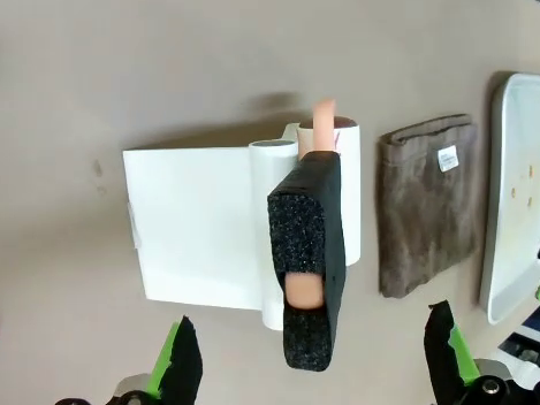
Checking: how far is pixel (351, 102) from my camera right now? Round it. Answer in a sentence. Pixel (351, 102) has a depth from the camera of 14 inches.
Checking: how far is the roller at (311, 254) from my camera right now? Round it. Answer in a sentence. The roller at (311, 254) has a depth from the camera of 6 inches.
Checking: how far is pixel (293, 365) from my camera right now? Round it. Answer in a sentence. Pixel (293, 365) has a depth from the camera of 7 inches.
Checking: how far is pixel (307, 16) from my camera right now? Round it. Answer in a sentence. Pixel (307, 16) has a depth from the camera of 12 inches.
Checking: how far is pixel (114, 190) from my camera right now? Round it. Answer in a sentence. Pixel (114, 190) has a depth from the camera of 10 inches.
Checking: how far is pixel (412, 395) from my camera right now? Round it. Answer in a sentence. Pixel (412, 395) has a depth from the camera of 20 inches.
